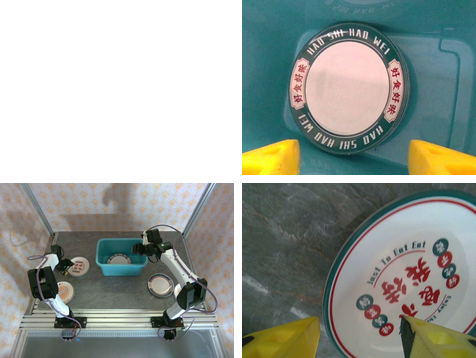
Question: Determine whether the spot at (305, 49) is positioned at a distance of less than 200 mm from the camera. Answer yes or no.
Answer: No.

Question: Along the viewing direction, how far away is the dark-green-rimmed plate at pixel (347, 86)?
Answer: 317 mm or so.

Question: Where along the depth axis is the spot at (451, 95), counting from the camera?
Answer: I'd estimate 283 mm.

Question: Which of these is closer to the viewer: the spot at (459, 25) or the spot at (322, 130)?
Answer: That's the spot at (459, 25).

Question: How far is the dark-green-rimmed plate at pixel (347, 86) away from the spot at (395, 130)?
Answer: Approximately 91 mm.

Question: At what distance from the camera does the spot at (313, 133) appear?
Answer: It's about 314 mm away.

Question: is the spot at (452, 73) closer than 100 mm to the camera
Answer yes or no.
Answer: No.

